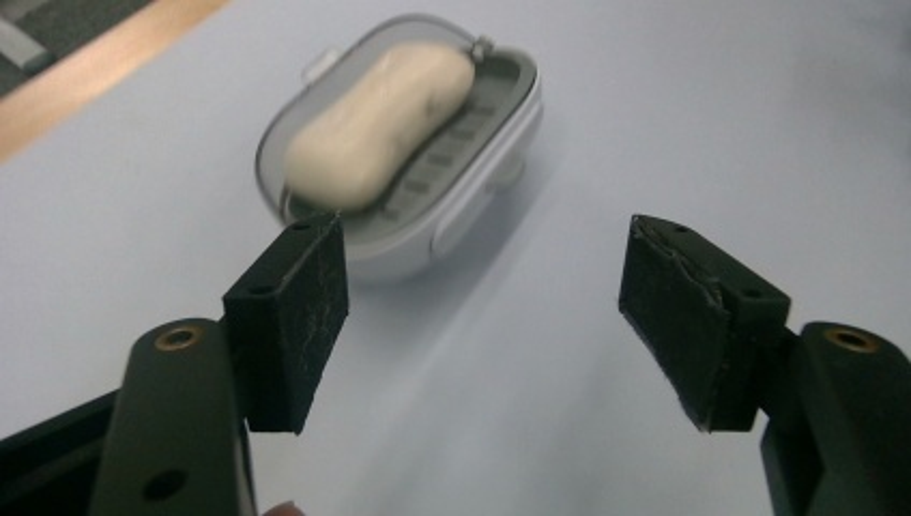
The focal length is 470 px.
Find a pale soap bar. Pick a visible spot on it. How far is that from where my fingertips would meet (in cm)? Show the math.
Where the fingertips would meet: at (476, 238), depth ~ 10.8 cm
Pale soap bar: at (349, 151), depth ~ 17.0 cm
Ahead = object depth - fingertip depth = 17.0 - 10.8 = 6.2 cm
Right of the fingertips ~ -4.3 cm
Down from the fingertips ~ -3.4 cm
Distance = sqrt(ahead**2 + right**2 + down**2) = sqrt(6.2**2 + (-4.3)**2 + (-3.4)**2) = 8.3 cm
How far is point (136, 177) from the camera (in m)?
0.235
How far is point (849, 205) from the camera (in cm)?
25.5
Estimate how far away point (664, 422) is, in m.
0.201
